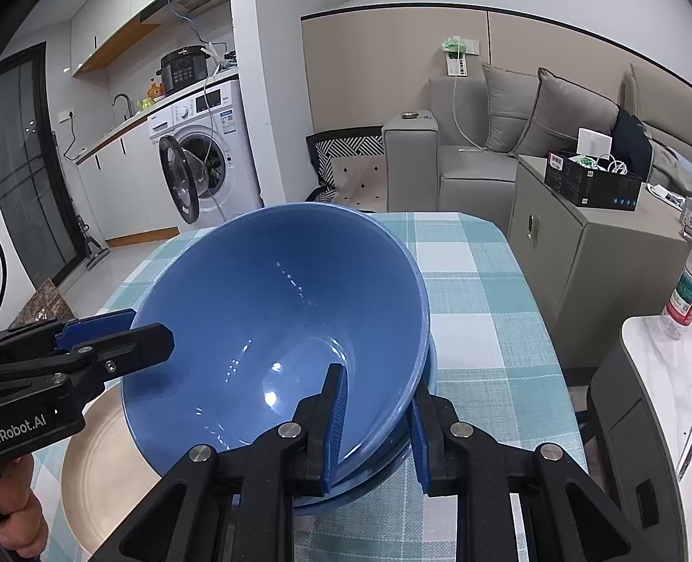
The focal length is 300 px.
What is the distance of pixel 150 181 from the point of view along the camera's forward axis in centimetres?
154.6

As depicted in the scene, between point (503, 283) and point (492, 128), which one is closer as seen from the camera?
point (503, 283)

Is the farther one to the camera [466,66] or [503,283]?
[466,66]

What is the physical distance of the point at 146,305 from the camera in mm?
156

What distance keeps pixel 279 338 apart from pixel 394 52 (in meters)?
1.71

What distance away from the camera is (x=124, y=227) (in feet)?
6.08

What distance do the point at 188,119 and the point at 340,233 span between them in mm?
1476

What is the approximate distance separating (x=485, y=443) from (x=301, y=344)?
0.15 metres

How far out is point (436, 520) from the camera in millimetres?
143

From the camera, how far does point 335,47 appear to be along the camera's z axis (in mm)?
1316

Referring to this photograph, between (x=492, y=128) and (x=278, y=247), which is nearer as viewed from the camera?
(x=278, y=247)

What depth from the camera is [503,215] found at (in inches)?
36.84

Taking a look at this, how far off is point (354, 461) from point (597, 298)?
1.850 ft

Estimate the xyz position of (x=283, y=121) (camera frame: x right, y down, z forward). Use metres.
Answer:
(-0.318, -0.783, 1.294)

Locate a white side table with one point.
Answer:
[678, 402]

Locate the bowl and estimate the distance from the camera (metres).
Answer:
(274, 324), 0.201 metres

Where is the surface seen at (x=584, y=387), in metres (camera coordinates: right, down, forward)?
(0.646, 0.285, 0.583)

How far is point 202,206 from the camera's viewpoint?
4.784 ft

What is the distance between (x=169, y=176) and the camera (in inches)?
52.76
